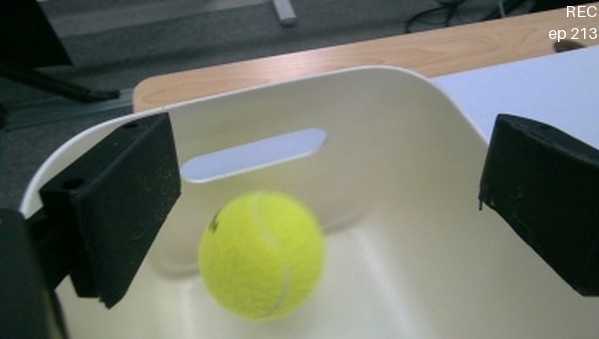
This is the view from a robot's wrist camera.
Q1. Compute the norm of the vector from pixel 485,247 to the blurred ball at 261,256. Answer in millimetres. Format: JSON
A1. {"value_mm": 112}

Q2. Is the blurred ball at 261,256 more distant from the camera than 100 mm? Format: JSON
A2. {"value": true}

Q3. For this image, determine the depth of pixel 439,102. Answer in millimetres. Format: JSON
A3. {"value_mm": 164}

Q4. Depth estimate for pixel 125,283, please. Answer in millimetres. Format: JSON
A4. {"value_mm": 74}

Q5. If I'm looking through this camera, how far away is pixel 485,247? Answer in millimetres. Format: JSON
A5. {"value_mm": 167}

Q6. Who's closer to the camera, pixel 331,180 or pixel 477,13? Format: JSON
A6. {"value": "pixel 331,180"}

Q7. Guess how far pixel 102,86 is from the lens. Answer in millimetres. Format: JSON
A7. {"value_mm": 1251}

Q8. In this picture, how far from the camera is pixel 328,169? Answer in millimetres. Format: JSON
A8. {"value_mm": 231}

